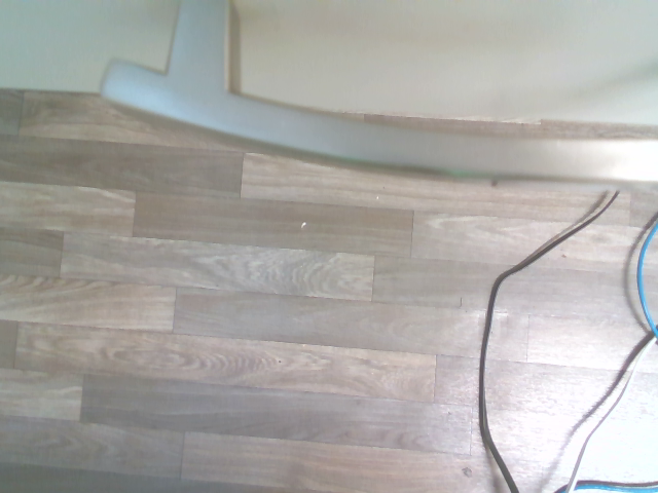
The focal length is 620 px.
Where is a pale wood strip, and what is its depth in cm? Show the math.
Pixel: (46, 348)
Opposite edges: (18, 345), (433, 378)
Size in the image = √((433 − 18)² + (378 − 345)²) = 416 px
Actual size ≈ 59.3 cm
Distance from the camera = focal length × actual size / size in the image = 620 × 59.3 / 416 = 88.4 cm
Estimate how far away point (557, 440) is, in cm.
86.3
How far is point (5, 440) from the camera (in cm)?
89.7
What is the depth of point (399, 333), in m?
0.88
